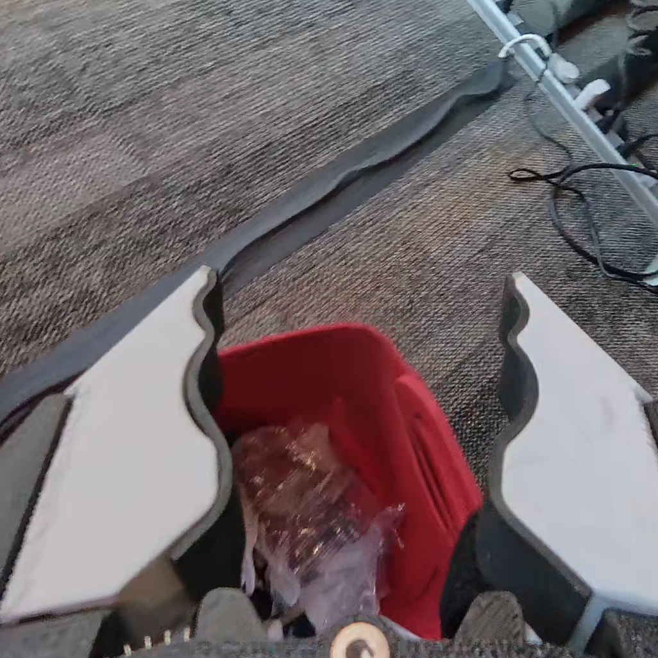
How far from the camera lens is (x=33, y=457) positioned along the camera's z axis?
8.2 centimetres

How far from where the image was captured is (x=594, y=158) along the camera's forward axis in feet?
3.196

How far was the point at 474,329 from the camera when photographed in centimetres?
79.0

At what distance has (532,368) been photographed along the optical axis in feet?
0.314

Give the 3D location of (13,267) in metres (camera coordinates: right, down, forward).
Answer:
(-0.391, -0.078, 0.686)

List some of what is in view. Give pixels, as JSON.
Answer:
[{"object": "red bin", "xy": [393, 392]}]

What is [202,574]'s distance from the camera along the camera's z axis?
0.232 ft

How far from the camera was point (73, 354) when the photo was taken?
66.4cm

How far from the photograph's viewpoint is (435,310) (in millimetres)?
790

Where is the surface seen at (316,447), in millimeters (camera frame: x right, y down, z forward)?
(-10, 138, 608)

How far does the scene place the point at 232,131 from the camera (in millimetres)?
820
